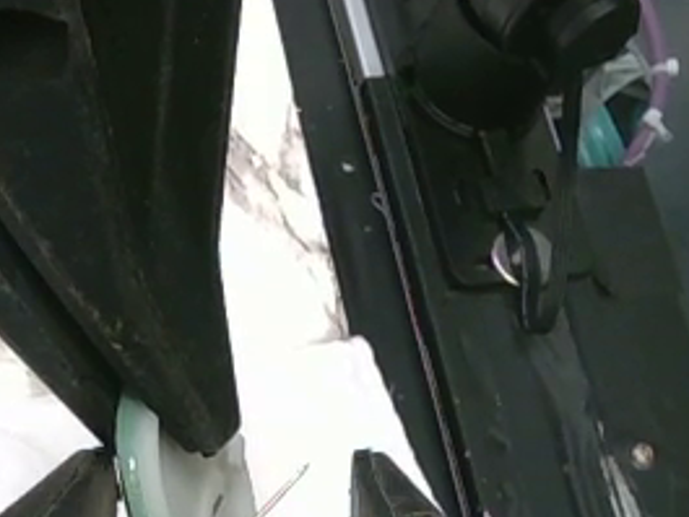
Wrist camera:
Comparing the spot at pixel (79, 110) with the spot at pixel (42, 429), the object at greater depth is the spot at pixel (42, 429).
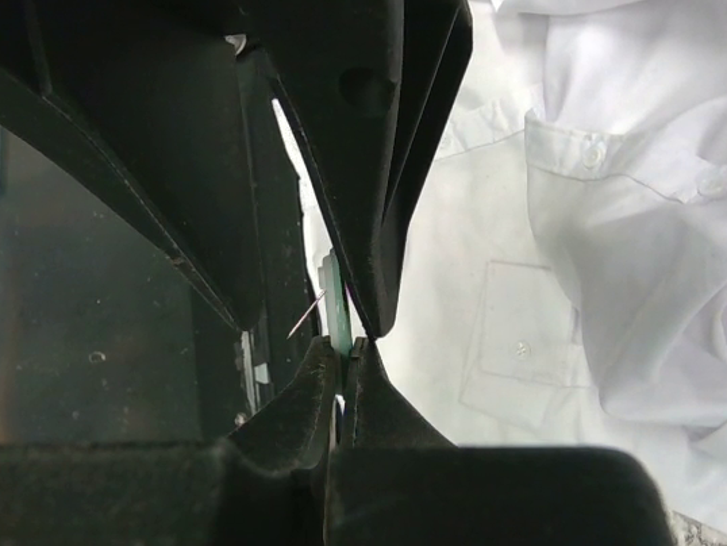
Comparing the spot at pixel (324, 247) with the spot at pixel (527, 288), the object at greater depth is the spot at pixel (324, 247).
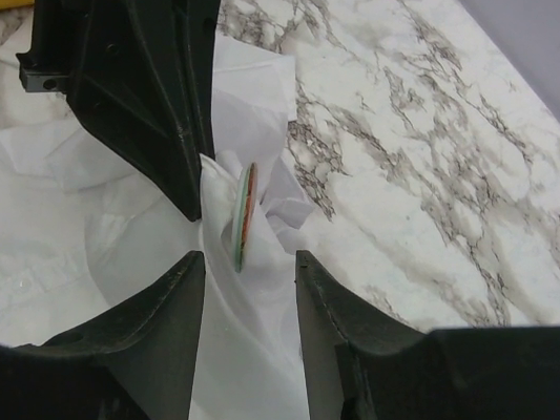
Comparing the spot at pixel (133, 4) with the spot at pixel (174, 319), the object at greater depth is the spot at pixel (133, 4).
